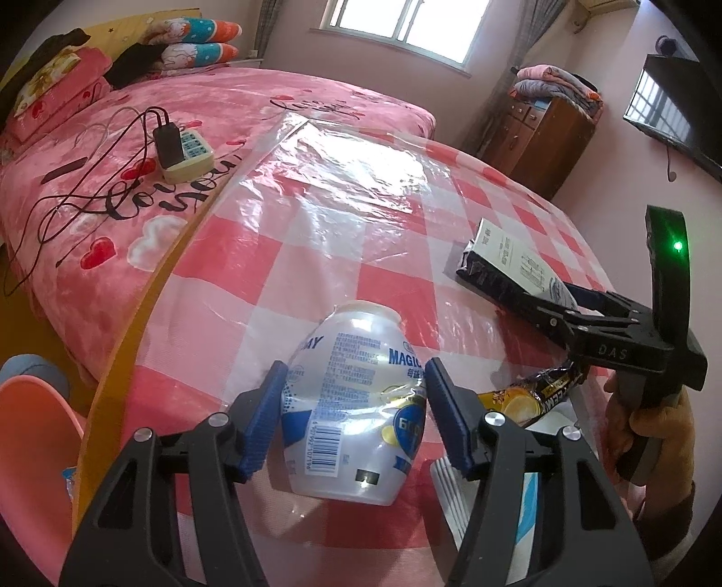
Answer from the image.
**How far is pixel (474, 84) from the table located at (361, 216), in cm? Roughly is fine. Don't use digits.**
two hundred fifty-one centimetres

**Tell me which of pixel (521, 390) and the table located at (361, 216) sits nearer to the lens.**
pixel (521, 390)

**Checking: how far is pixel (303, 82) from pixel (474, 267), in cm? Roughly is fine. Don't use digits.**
one hundred forty centimetres

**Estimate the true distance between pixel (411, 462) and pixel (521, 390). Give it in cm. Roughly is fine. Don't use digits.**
nine centimetres

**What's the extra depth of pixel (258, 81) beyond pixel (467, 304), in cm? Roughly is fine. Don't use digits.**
seventy-five centimetres

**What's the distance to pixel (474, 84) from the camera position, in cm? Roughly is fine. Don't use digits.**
one hundred seventy-one centimetres

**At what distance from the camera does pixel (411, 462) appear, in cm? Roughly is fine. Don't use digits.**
nine centimetres

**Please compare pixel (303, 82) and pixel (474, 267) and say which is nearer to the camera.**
pixel (474, 267)

